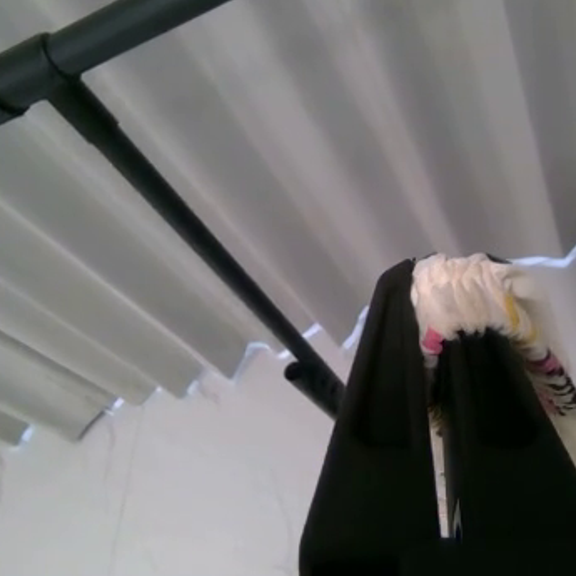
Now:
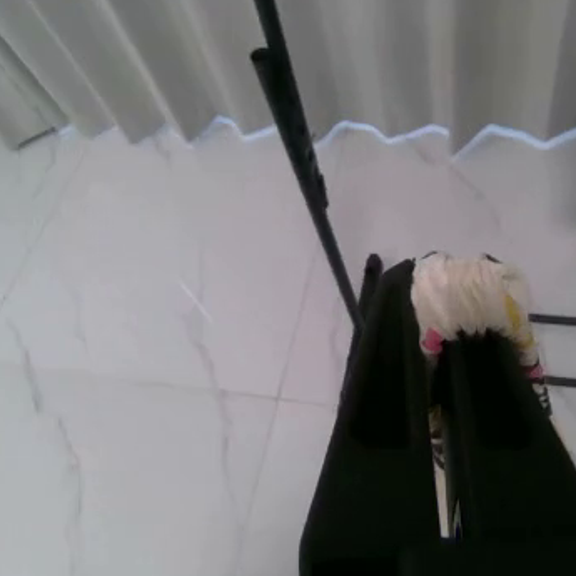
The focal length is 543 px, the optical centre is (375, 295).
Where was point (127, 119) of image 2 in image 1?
[168, 379]
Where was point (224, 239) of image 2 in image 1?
[295, 468]
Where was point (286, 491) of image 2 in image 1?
out of view
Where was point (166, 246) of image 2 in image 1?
[241, 494]
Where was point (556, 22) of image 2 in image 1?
[531, 161]
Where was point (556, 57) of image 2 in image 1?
[544, 188]
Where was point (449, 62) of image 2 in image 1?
[446, 228]
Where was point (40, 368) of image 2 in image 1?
out of view
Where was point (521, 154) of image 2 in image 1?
[547, 277]
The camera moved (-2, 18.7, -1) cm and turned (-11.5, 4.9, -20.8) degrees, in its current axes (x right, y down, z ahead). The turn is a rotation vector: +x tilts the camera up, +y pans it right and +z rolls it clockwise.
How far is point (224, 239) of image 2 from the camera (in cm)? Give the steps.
Same point in image 1: (295, 468)
Lens distortion: small
Without the rotation = (295, 468) rotated by (11.5, -4.9, 20.8) degrees = (215, 312)
Shift in y = 312 - 239 = 73 px
Pixels from centre = 312 - 295 = 17 px
Depth = (focal length * move down - pixels from centre * move ahead) / shift = (543 * 18.7 - 17 * (-1)) / 73 = (10154.1 - (-17)) / 73 = 10171.1 / 73 = 139.3 cm
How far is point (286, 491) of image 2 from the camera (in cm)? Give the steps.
Same point in image 1: out of view, so can't triangulate
Depth by eye ≈ 107.8 cm
